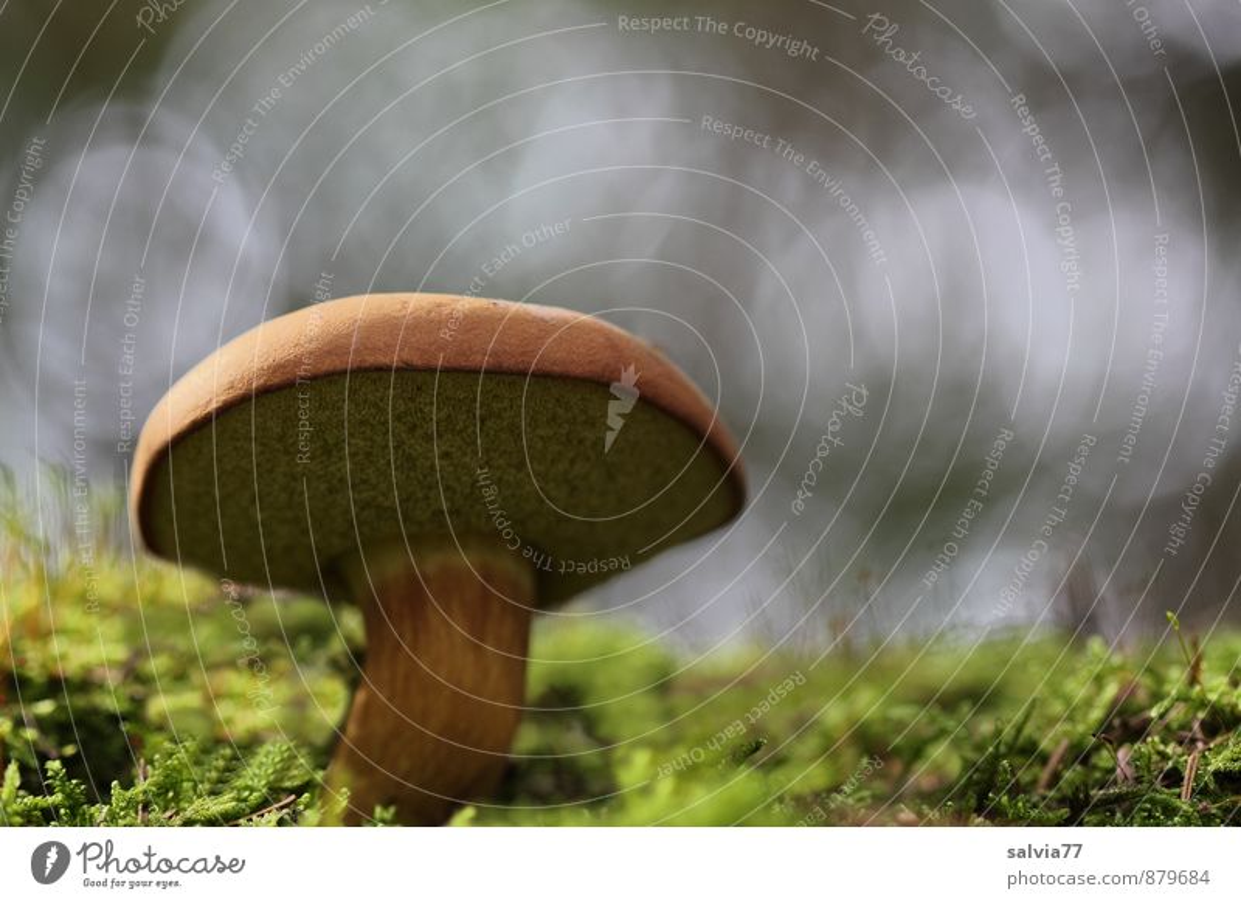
Prompt: Pixel (566, 371) vs the mushroom: is the first one nearer the camera? Format: JSON
Response: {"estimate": true}

Prompt: Pixel (293, 633) or the mushroom stem at pixel (433, 677), which one's closer? Format: JSON
Response: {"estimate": "mushroom stem at pixel (433, 677)"}

Prompt: Does pixel (413, 390) appear closer to the camera than pixel (881, 601) in this picture? Format: JSON
Response: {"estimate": true}

Prompt: In three-dimensional space, how far apart are pixel (413, 390) and the mushroom stem at pixel (433, 677)? (in centimetres) Format: JSON
Response: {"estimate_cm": 4}

Prompt: So how far is pixel (566, 371) from the mushroom at pixel (433, 500)? (in centimetres) Format: JSON
Response: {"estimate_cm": 3}

